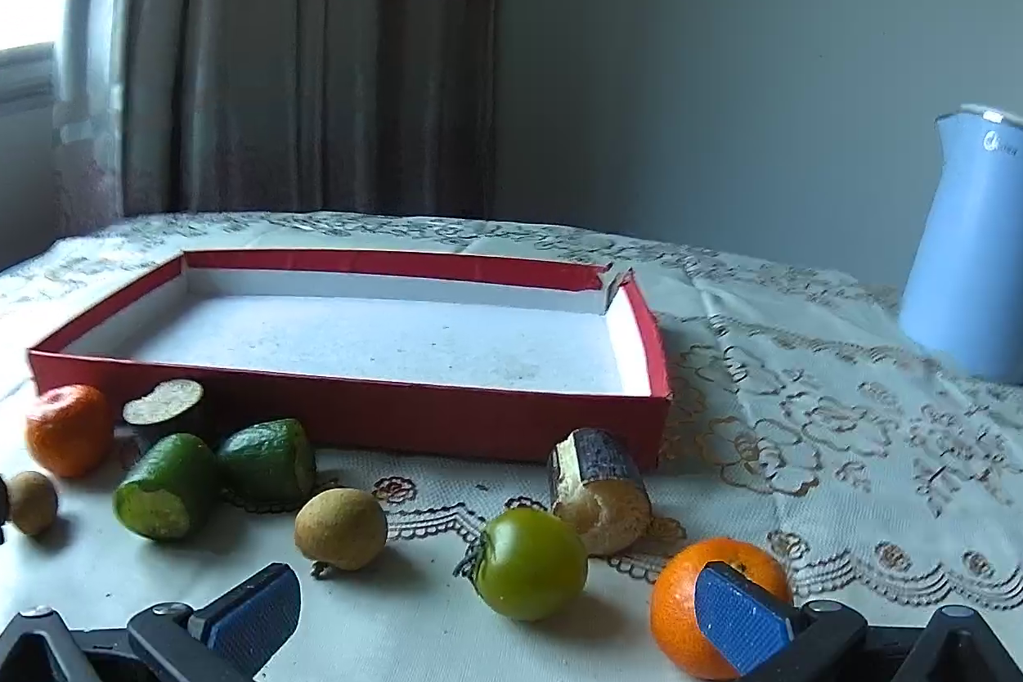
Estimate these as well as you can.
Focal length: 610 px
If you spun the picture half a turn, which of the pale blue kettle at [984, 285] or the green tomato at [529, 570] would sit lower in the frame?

the pale blue kettle

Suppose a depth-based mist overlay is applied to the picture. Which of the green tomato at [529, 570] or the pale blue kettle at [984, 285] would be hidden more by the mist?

the pale blue kettle

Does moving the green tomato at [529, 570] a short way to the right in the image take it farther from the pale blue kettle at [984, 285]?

no

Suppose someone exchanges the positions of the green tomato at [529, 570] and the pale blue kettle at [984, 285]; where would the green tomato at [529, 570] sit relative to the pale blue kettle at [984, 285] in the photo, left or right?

right

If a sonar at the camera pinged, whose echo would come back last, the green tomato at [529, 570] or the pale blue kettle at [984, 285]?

the pale blue kettle

